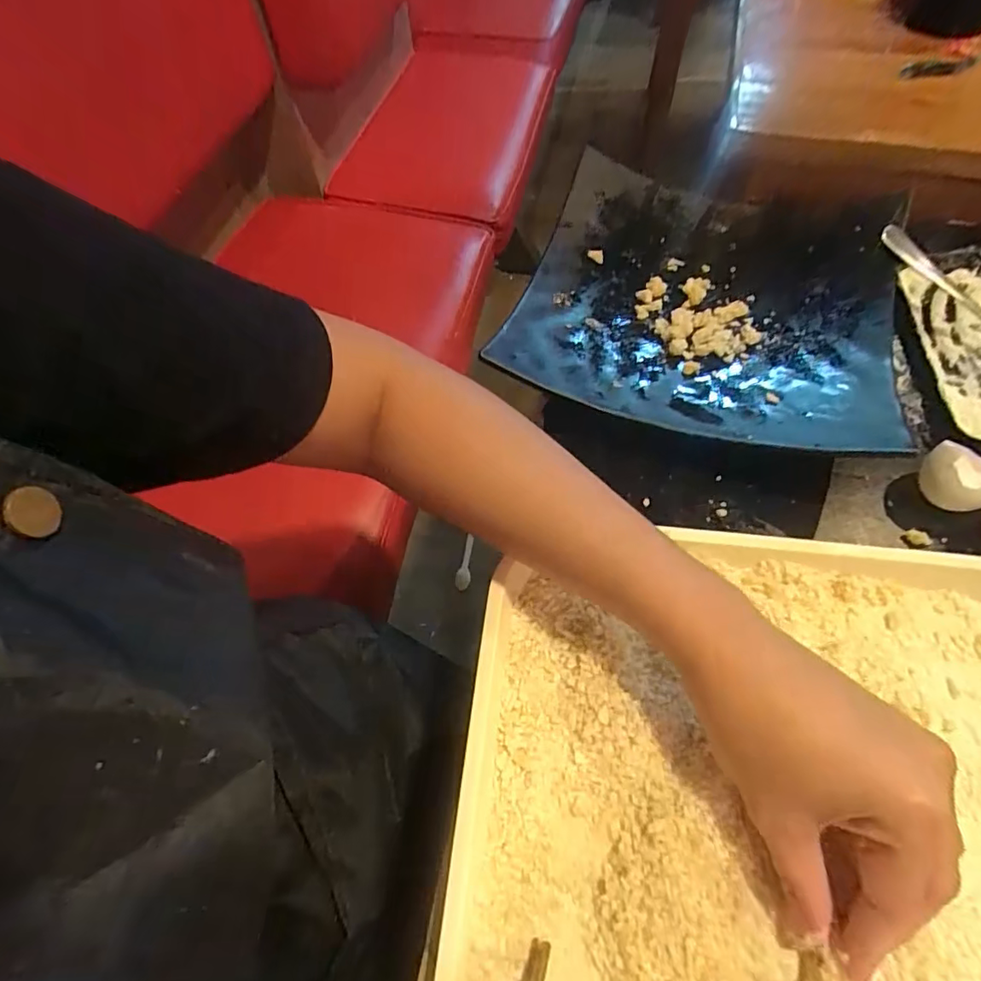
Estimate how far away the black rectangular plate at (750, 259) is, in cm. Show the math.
Opposite edges: (478, 355), (906, 425)
True span ≈ 31.2 cm
Span in pixels = √((906 − 478)² + (425 − 355)²) = 434 px
Focal length ≈ 540 px
Depth = focal length × true span ÷ span in pixels = 540 × 31.2 ÷ 434 = 38.8 cm
